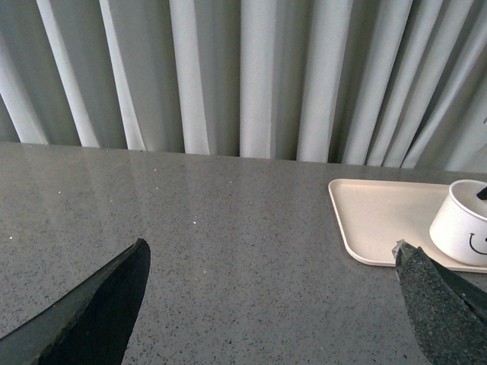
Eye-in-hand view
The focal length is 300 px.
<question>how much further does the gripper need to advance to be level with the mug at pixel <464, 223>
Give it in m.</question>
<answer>Approx. 0.240 metres.</answer>
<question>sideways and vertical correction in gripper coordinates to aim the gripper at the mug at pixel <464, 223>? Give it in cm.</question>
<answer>Move 28.3 centimetres right and 17.0 centimetres down.</answer>
